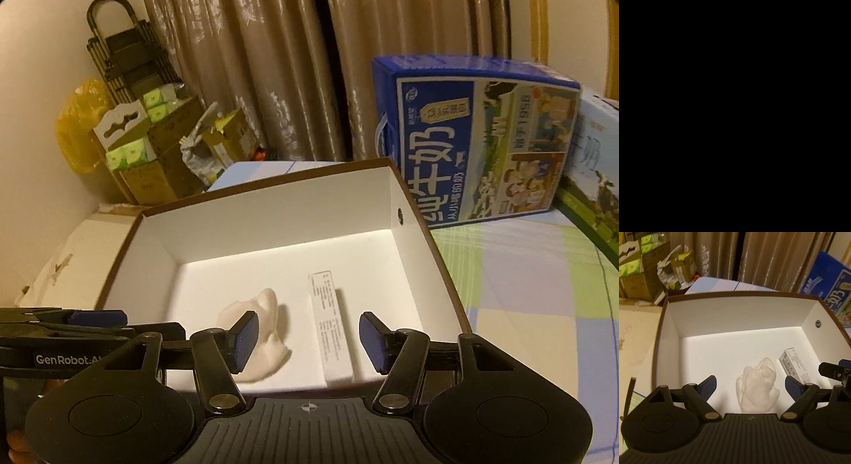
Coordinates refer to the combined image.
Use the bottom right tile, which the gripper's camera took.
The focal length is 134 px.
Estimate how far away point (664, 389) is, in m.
0.077
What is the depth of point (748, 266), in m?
1.180
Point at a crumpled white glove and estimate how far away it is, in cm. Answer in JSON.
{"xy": [758, 385], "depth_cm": 20.8}
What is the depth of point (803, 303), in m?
0.294
